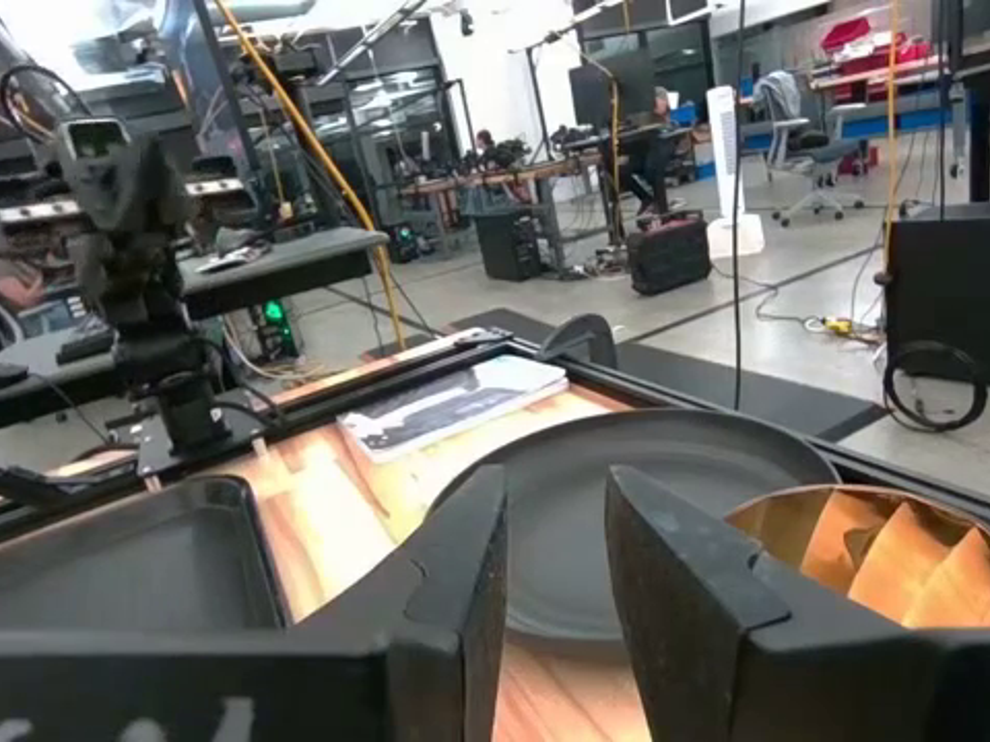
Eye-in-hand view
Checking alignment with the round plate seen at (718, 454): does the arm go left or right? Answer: For the round plate seen at (718, 454), it's right.
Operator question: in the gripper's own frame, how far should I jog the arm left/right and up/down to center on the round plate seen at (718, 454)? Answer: Move 152 millimeters right and 175 millimeters down.
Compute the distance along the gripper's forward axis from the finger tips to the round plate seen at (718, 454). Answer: 349 millimeters ahead.
